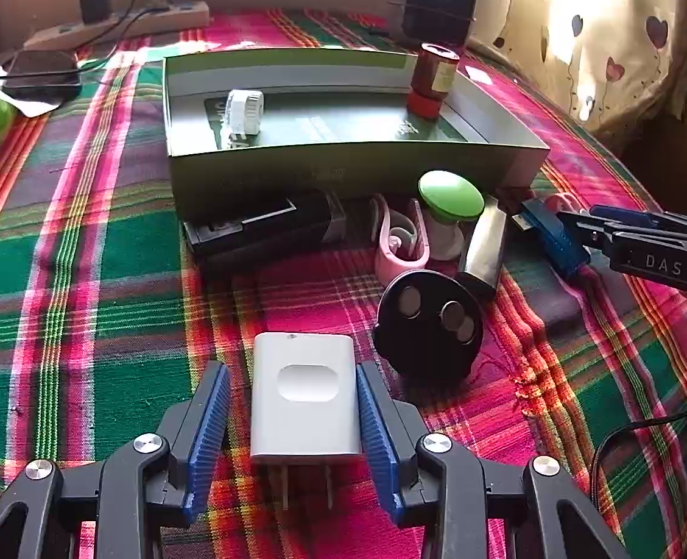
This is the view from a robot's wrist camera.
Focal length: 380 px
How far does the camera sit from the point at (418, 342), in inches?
5.1 in

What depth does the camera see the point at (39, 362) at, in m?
0.107 m

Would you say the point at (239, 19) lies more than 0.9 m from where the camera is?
nope

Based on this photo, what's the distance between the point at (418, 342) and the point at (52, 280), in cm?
15.6 cm

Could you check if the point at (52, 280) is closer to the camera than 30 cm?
yep

